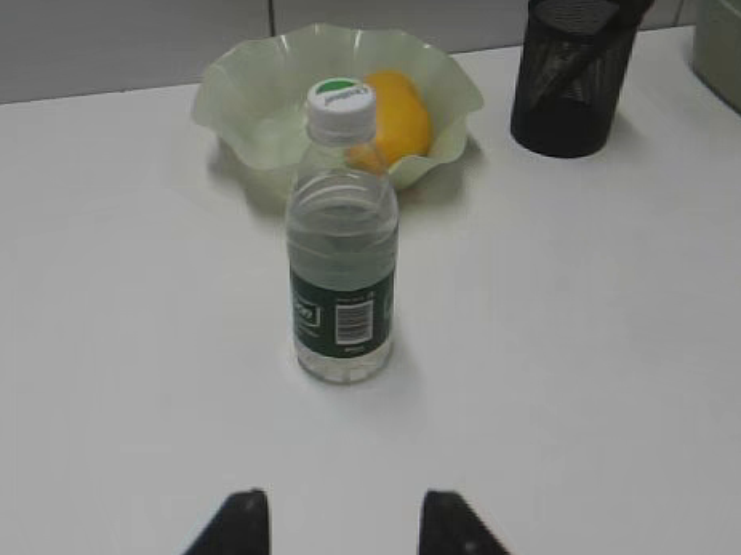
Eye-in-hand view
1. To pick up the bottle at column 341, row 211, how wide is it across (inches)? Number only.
2.1
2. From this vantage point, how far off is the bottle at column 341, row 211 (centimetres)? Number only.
37.6
